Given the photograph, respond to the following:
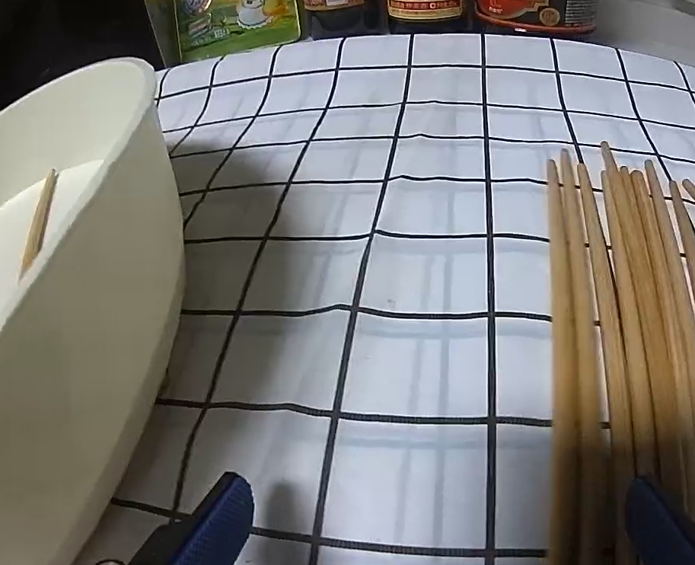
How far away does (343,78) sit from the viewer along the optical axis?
0.937 feet

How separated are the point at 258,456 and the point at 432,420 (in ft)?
0.177

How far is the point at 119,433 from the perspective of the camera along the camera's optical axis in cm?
11.9

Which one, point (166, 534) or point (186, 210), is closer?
point (166, 534)

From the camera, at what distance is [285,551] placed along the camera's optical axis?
11.2cm

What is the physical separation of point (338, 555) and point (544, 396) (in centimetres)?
7.6

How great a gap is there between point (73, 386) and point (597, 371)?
5.81 inches

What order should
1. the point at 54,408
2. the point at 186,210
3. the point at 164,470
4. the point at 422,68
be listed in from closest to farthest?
1. the point at 54,408
2. the point at 164,470
3. the point at 186,210
4. the point at 422,68

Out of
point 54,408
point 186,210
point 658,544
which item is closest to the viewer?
point 658,544

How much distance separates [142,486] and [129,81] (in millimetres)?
165

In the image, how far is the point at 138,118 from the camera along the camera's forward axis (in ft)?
0.393

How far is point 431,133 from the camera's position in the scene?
0.772 feet

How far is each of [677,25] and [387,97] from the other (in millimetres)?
311

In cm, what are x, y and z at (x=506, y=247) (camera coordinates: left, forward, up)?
(-6.0, 17.1, 1.4)

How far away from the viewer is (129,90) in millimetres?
186

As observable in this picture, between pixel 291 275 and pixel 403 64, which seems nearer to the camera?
pixel 291 275

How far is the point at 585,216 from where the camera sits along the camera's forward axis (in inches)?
6.92

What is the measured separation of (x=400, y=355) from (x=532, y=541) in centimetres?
7.1

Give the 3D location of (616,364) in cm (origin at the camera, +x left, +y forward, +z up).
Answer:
(-8.4, 12.7, -2.4)

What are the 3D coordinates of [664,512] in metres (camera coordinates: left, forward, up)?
(-0.065, 0.072, -0.047)

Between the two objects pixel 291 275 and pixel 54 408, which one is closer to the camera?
pixel 54 408

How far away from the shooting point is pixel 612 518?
9.8 cm

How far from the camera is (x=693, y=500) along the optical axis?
92 mm
